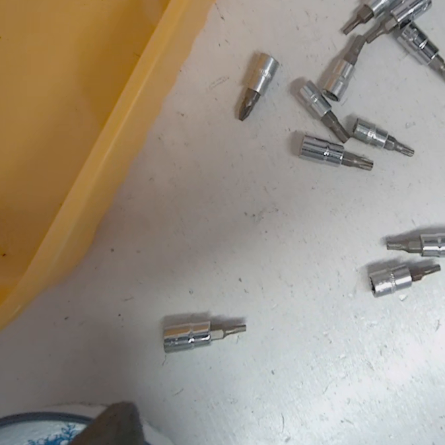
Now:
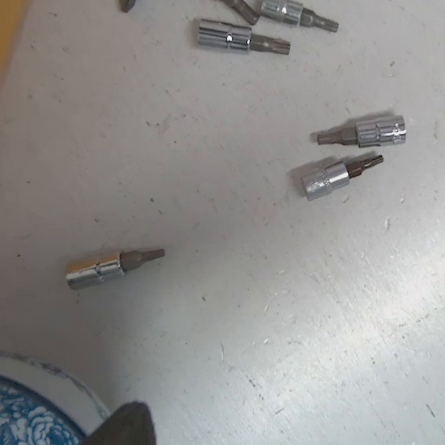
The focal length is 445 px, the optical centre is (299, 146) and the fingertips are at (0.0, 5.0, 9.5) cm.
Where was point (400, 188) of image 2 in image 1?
out of view
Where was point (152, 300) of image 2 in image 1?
[228, 368]
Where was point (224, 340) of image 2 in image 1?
[285, 412]
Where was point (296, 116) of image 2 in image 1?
[370, 222]
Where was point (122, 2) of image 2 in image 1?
[239, 112]
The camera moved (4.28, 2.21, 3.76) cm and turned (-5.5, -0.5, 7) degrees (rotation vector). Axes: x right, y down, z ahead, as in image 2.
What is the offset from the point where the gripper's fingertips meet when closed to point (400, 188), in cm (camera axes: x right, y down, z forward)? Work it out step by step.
In image 1: out of view, so can't triangulate
Estimated depth ≈ 19.9 cm
Right of the camera = (x − centre x) × depth ÷ focal length = (400 − 299) × 19.9 ÷ 445 = 4.5 cm
Down from the camera = (y − centre y) × depth ÷ focal length = (188 − 146) × 19.9 ÷ 445 = 1.9 cm
Offset = (right, down, depth) − fingertips = (4.5, 1.9, 19.9) − (0.0, 5.0, 9.5) = (4.5, -3.1, 10.4) cm
Between the fingers? no
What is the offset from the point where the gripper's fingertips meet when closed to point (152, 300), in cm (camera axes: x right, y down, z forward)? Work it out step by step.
In image 1: (228, 368)
Lens distortion: small
Corrected for the turn = (228, 368) rotated by (5.5, 0.5, -7) degrees = (259, 323)
Disparity in x = 259 − 152 = 107 px
Pixels from centre = 259 − 299 = -40 px
Depth = (focal length × move right − pixels from centre × move ahead) ÷ disparity = (445 × 4.28 − (-40) × 3.76) ÷ 107 = (1904.6 − (-150.4)) ÷ 107 = 2055 ÷ 107 = 19.2 cm
Right of the camera ≈ -6.4 cm
Down from the camera ≈ 6.2 cm
Offset = (right, down, depth) − fingertips = (-6.4, 6.2, 19.2) − (0.0, 5.0, 9.5) = (-6.4, 1.2, 9.7) cm
Between the fingers? no
